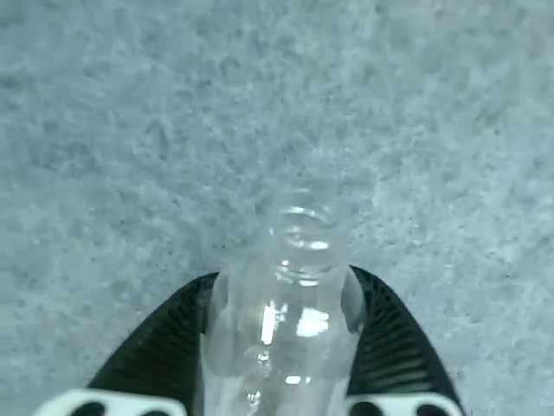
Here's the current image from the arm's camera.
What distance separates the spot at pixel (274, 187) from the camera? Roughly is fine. The camera is separated from the spot at pixel (274, 187) by 12 centimeters.
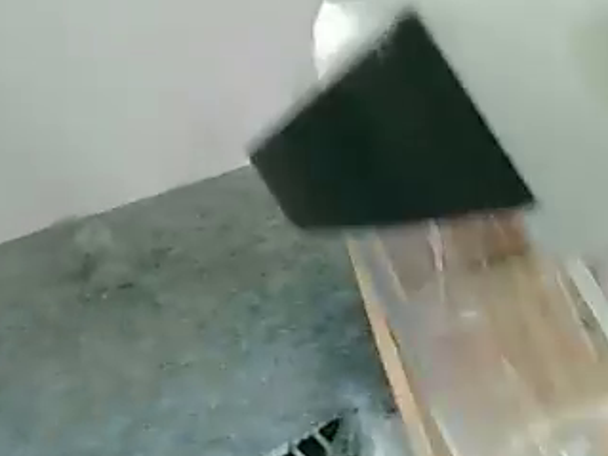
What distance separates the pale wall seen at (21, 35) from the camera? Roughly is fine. The camera is separated from the pale wall seen at (21, 35) by 44 centimeters.
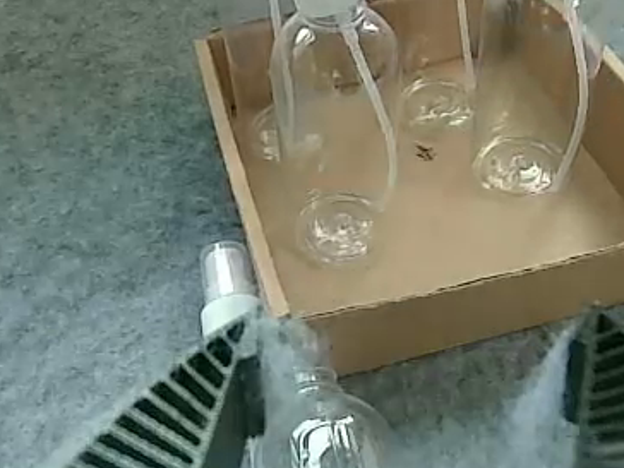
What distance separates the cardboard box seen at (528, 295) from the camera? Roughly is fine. The camera is separated from the cardboard box seen at (528, 295) by 25 centimeters.
